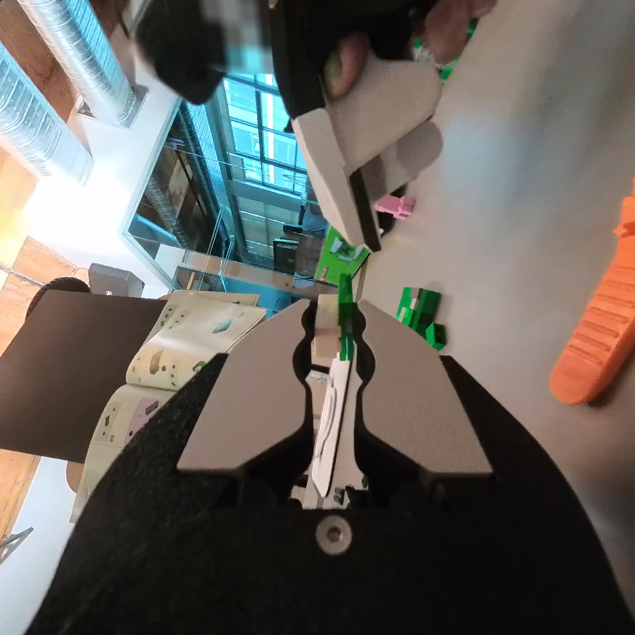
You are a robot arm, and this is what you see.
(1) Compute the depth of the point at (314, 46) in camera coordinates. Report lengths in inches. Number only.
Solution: 4.6
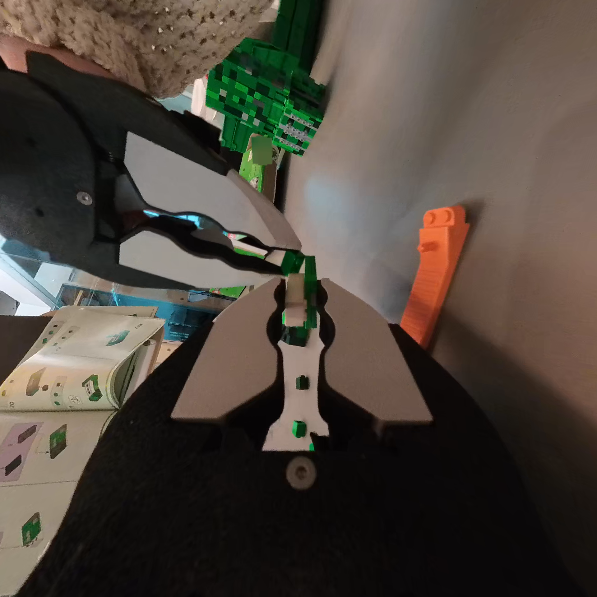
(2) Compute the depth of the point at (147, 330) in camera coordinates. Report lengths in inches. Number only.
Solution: 17.2
